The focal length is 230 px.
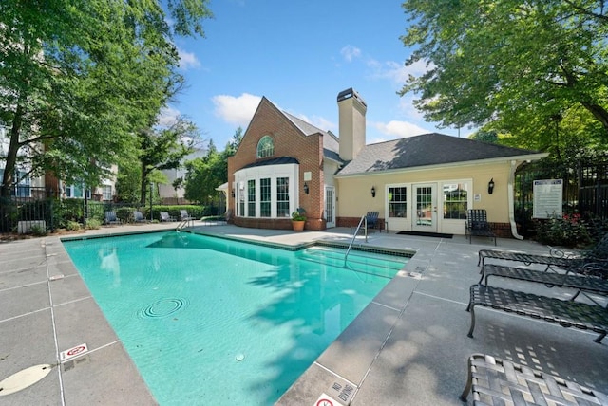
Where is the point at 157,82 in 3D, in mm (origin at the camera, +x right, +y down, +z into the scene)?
(-9115, -7522, 14102)

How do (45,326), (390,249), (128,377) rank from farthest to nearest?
(390,249), (45,326), (128,377)

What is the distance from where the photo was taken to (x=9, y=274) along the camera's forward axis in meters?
4.85

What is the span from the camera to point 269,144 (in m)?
14.0

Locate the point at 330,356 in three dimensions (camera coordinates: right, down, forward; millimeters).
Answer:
(258, 1516, 2244)

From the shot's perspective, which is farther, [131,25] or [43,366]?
[131,25]

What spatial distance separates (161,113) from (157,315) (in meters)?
19.9

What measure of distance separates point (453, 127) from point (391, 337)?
1328 cm

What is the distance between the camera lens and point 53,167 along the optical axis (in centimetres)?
1159

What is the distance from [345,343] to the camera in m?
2.44

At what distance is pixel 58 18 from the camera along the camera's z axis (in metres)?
7.46

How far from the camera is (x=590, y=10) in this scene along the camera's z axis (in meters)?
6.76

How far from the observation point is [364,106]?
14906 millimetres

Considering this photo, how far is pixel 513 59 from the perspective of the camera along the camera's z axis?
734 centimetres

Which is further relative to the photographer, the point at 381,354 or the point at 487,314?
the point at 487,314

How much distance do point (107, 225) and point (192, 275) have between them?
1336 centimetres

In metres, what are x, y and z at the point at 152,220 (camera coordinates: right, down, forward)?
(-11.77, 1.37, 17.64)

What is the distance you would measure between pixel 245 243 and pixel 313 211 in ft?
12.6

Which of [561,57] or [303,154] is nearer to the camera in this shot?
[561,57]

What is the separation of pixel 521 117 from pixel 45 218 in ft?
77.0

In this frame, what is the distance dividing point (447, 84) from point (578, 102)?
555cm

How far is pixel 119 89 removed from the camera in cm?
1210

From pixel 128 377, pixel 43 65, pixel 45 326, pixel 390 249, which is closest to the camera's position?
pixel 128 377
